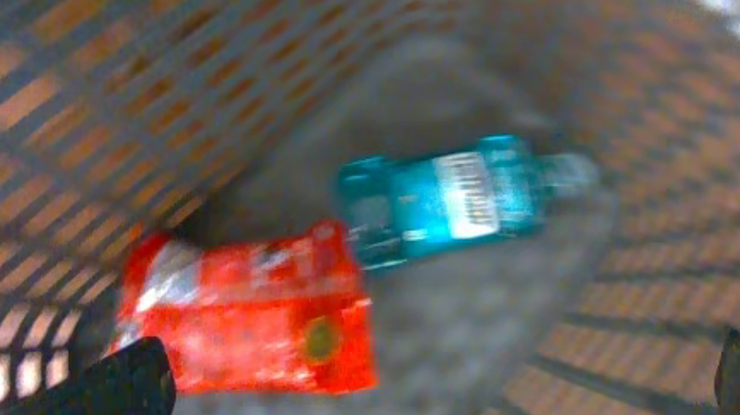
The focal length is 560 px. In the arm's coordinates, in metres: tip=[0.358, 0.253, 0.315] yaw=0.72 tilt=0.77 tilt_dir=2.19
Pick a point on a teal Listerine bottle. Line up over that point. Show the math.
Teal Listerine bottle: pixel (445, 202)
Spot straight below the gripper: (402, 349)
Gap right in the image ≈ 0.024 m
Gap up in the image ≈ 0.094 m
Image right, in the arm's axes = (cos(yaw), sin(yaw)) = (cos(0.72), sin(0.72)) = (0.752, 0.659)
Image up, in the arm's axes = (-sin(yaw), cos(yaw)) = (-0.659, 0.752)
Move = gap right × image right + gap up × image up = 0.024 × (0.752, 0.659) + 0.094 × (-0.659, 0.752) = (-0.044, 0.087) m
Goal = tip + move = (0.358, 0.253) + (-0.044, 0.087) = (0.314, 0.340) m
Distance to move = √((-0.044)² + 0.087²) = 0.097 m
Lined up before the move (within 0.02 m)? 0.097 ≥ 0.02, so no
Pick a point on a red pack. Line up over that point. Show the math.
Red pack: pixel (252, 309)
Spot straight below the gripper: (402, 349)
Gap right in the image ≈ -0.094 m
Gap up in the image ≈ 0.023 m
Image right, in the arm's axes = (cos(yaw), sin(yaw)) = (cos(0.72), sin(0.72)) = (0.752, 0.659)
Image up, in the arm's axes = (-sin(yaw), cos(yaw)) = (-0.659, 0.752)
Move = gap right × image right + gap up × image up = -0.094 × (0.752, 0.659) + 0.023 × (-0.659, 0.752) = (-0.086, -0.045) m
Goal = tip + move = (0.358, 0.253) + (-0.086, -0.045) = (0.272, 0.208) m
Distance to move = √((-0.086)² + (-0.045)²) = 0.097 m
Lined up before the move (within 0.02 m)? 0.097 ≥ 0.02, so no
